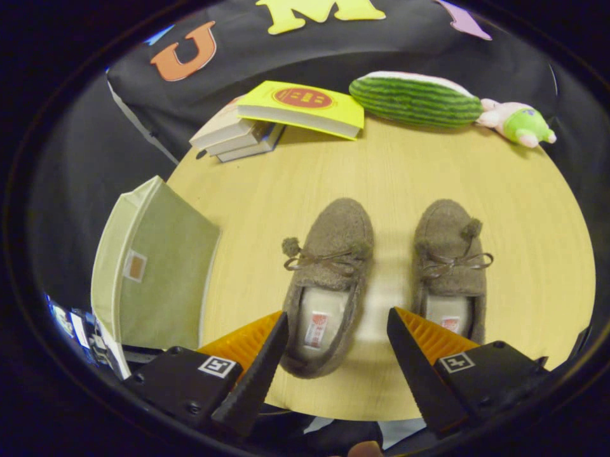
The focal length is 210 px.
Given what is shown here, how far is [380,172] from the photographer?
1.029 feet

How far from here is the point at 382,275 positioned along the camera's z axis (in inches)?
8.76

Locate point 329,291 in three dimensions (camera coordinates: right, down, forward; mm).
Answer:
(20, 62, 166)

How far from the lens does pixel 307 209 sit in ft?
1.05

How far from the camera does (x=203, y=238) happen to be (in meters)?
0.32

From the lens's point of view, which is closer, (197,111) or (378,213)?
(378,213)

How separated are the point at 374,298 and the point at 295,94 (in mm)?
486

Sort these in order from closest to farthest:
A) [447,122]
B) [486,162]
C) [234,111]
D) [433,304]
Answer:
[433,304] → [486,162] → [447,122] → [234,111]

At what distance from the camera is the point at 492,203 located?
20.9cm

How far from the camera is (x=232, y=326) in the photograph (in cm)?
25.4

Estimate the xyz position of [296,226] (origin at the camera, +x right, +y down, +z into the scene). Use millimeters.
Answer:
(-13, -4, 309)

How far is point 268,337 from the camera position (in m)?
0.10

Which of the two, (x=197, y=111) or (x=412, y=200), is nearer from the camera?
(x=412, y=200)

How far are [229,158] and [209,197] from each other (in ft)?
0.47

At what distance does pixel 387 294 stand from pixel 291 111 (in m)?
0.39

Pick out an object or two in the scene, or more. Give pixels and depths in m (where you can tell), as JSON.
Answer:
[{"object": "pale green fabric storage box", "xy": [152, 273]}, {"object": "small pink-and-green toy", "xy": [518, 123]}, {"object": "striped green plush", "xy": [413, 101], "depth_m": 0.276}]

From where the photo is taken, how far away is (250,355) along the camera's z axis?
8.2 cm

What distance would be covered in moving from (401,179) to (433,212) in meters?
0.14
